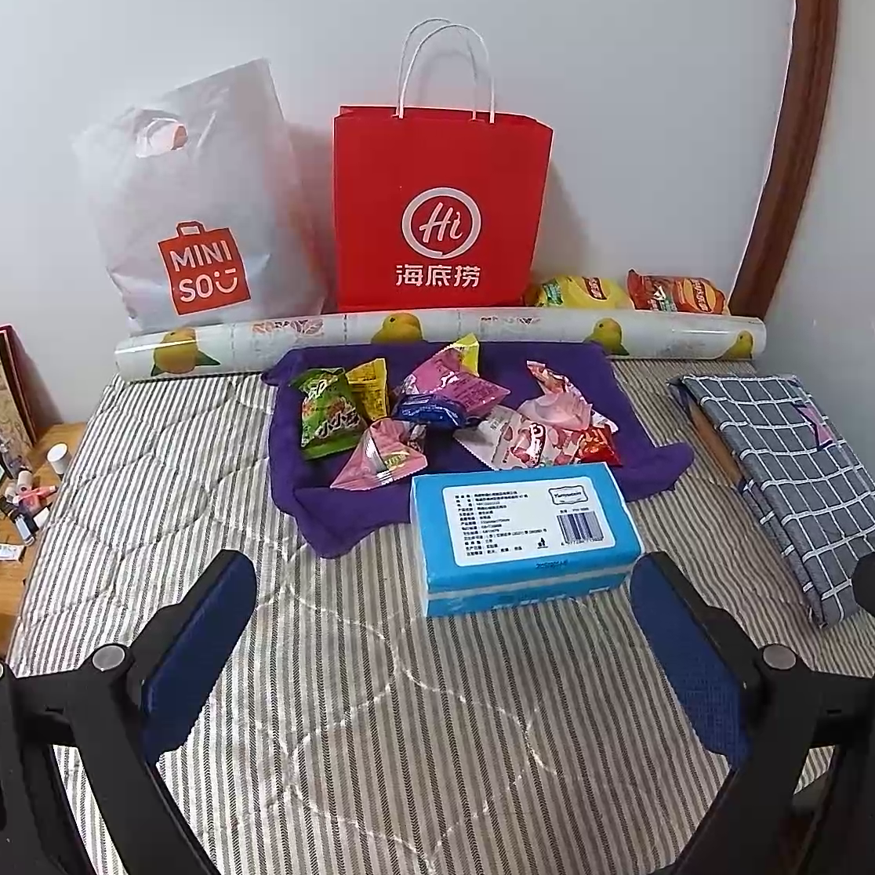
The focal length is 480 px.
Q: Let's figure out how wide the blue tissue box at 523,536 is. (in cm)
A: about 9.8 centimeters
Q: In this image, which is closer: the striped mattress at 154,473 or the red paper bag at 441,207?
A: the striped mattress
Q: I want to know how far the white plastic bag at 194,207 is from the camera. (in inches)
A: about 15.5 inches
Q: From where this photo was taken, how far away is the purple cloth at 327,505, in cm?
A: about 35.0 centimeters
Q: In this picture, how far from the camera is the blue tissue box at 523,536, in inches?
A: about 12.4 inches
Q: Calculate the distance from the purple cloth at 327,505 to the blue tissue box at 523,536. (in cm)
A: about 14.6 centimeters
